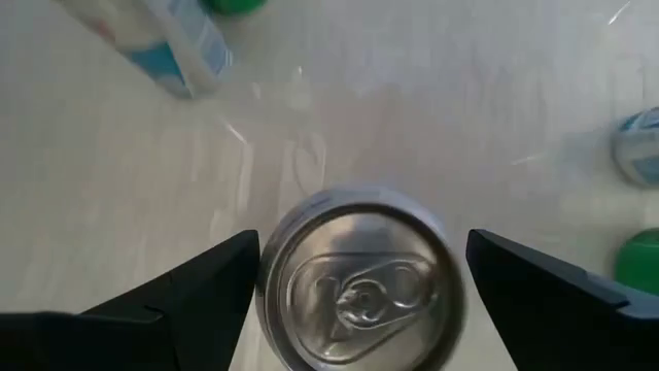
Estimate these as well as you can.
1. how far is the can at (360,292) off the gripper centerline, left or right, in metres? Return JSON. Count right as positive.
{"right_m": -0.004}
